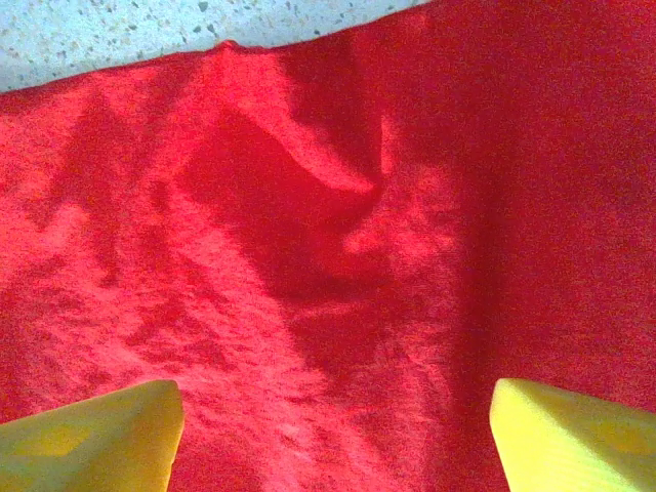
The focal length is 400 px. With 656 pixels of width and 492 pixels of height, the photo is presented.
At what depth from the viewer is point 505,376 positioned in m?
0.151

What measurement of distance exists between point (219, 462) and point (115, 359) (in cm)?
8.3

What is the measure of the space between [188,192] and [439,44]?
11.8 cm

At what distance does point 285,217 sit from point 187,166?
2.01 inches

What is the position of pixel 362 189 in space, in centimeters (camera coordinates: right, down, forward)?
(1.2, -2.3, 15.1)

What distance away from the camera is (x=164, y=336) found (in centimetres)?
20.9

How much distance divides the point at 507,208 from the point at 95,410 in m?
0.131

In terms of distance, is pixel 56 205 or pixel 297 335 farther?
pixel 56 205

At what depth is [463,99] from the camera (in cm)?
13.5

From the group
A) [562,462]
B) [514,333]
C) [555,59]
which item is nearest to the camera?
[562,462]

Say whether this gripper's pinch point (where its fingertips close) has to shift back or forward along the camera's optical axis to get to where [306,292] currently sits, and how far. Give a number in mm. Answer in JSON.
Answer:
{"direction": "forward", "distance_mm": 76}

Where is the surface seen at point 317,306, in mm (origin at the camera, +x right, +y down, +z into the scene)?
(-5, 24, 169)

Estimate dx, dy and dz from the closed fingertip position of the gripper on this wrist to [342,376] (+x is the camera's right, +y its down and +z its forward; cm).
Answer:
(0.4, 2.0, 8.0)

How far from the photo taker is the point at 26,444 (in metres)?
0.067

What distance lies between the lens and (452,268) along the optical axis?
14.7 centimetres

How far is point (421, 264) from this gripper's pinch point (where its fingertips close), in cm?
7.2

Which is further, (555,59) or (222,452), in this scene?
(222,452)

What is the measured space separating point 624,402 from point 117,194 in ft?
0.753

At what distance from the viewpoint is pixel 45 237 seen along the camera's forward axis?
224mm

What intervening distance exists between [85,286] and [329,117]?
0.555 ft

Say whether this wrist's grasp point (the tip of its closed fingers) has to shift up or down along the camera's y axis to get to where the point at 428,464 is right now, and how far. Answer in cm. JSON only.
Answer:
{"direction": "down", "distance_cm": 5.6}

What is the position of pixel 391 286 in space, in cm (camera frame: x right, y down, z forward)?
(2.4, 1.4, 15.6)

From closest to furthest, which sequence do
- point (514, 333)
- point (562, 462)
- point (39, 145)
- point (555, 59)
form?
point (562, 462), point (555, 59), point (514, 333), point (39, 145)

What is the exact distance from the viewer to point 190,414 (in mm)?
214

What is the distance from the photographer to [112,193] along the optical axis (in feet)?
0.643

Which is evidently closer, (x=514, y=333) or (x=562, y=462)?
(x=562, y=462)

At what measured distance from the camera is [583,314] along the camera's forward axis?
137 mm
